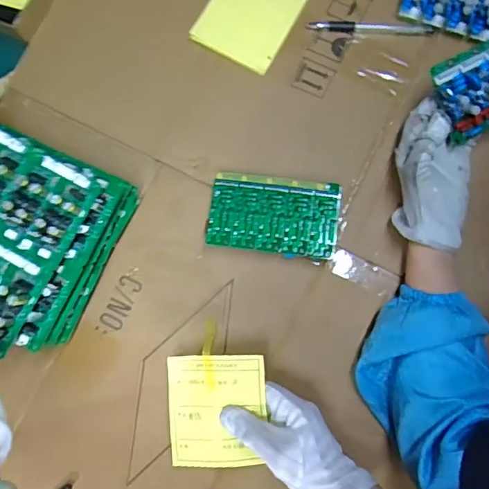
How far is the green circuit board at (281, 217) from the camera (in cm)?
51.6
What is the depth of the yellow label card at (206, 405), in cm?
47.3
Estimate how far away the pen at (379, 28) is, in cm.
54.4
